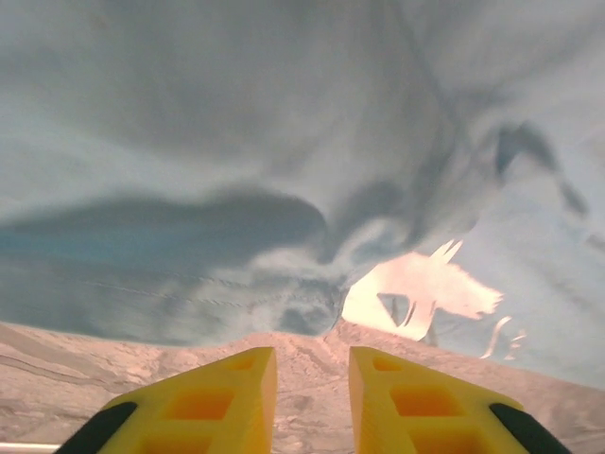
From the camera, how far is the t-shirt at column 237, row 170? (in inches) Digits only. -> 4.9
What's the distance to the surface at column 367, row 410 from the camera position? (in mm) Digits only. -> 69
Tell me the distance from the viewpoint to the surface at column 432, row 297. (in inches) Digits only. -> 7.6
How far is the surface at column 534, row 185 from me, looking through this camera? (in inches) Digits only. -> 6.2
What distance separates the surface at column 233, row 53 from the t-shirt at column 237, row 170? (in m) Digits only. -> 0.037
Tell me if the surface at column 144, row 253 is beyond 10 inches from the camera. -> No
